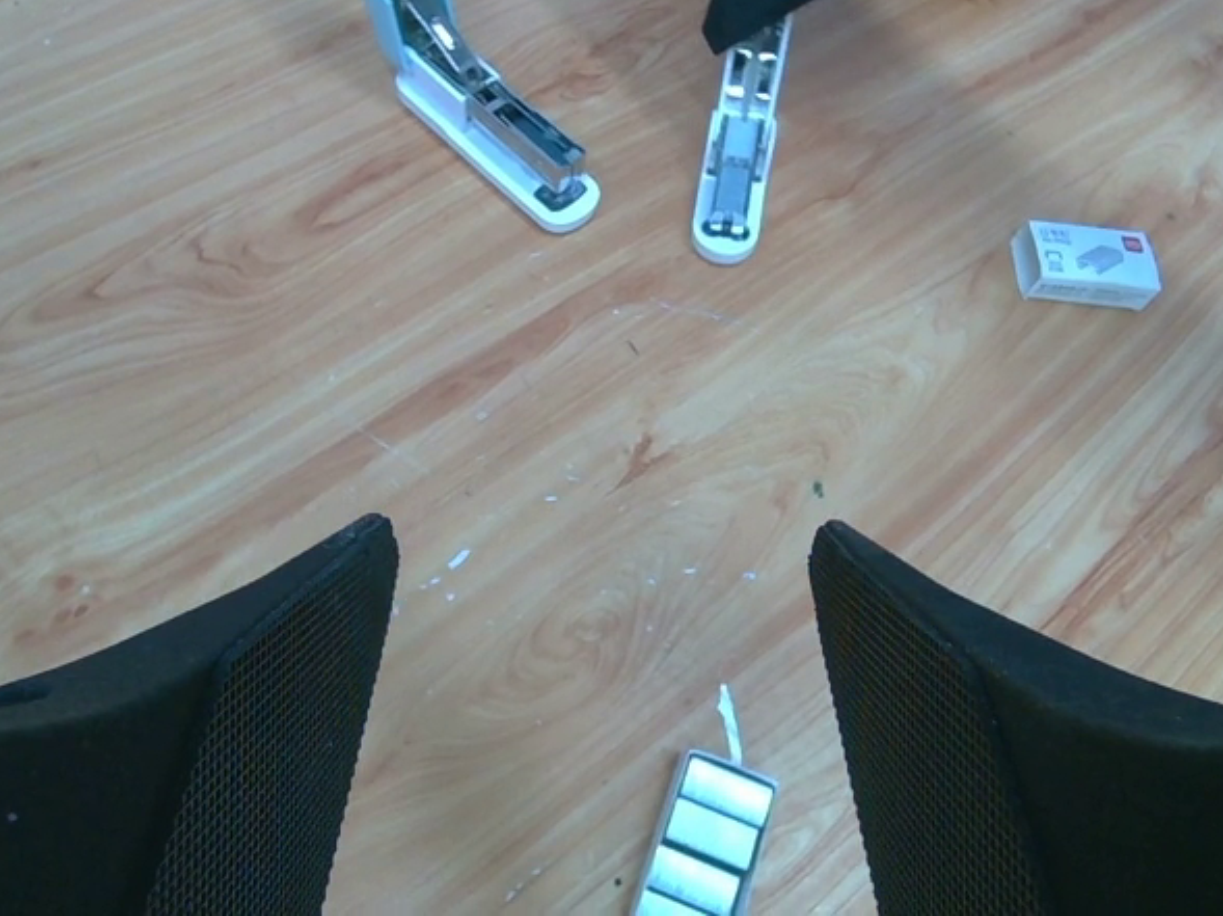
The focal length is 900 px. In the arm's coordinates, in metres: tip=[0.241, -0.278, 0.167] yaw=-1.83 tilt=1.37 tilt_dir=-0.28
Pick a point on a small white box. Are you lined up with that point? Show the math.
Small white box: at (1082, 262)
Where the gripper would land, going straight down: (549, 717)
Offset right in the picture ≈ 0.212 m
Offset up in the picture ≈ 0.187 m
Picture right, in the arm's axes = (cos(yaw), sin(yaw)) = (cos(-1.83), sin(-1.83)) = (-0.256, -0.967)
Picture up, in the arm's axes = (-sin(yaw), cos(yaw)) = (0.967, -0.256)
Move = offset right × picture right + offset up × picture up = 0.212 × (-0.256, -0.967) + 0.187 × (0.967, -0.256) = (0.127, -0.253) m
Target = tip + move = (0.241, -0.278) + (0.127, -0.253) = (0.368, -0.531) m
Distance to move = √(0.127² + (-0.253)²) = 0.283 m
Lined up (within 0.02 m)? 0.283 ≥ 0.02, so no
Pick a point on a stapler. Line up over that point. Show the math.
Stapler: at (457, 96)
Where the gripper would land, going straight down: (549, 717)
Offset right in the picture ≈ -0.050 m
Offset up in the picture ≈ 0.229 m
Picture right, in the arm's axes = (cos(yaw), sin(yaw)) = (cos(-1.83), sin(-1.83)) = (-0.256, -0.967)
Picture up, in the arm's axes = (-sin(yaw), cos(yaw)) = (0.967, -0.256)
Move = offset right × picture right + offset up × picture up = -0.050 × (-0.256, -0.967) + 0.229 × (0.967, -0.256) = (0.234, -0.010) m
Target = tip + move = (0.241, -0.278) + (0.234, -0.010) = (0.475, -0.288) m
Distance to move = √(0.234² + (-0.010)²) = 0.234 m
Lined up before moving (within 0.02 m)? 0.234 ≥ 0.02, so no
